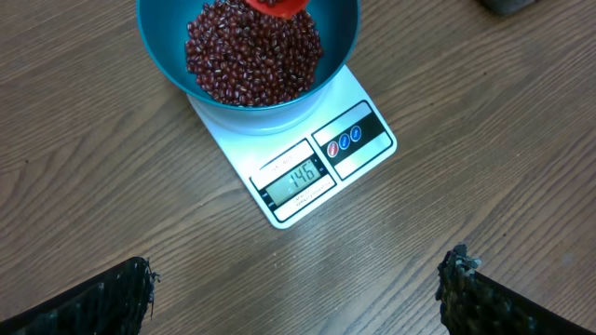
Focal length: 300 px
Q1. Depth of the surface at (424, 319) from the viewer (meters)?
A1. 0.298 meters

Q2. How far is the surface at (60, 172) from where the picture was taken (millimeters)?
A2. 294 millimeters

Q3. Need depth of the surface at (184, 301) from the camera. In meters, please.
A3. 0.284 meters

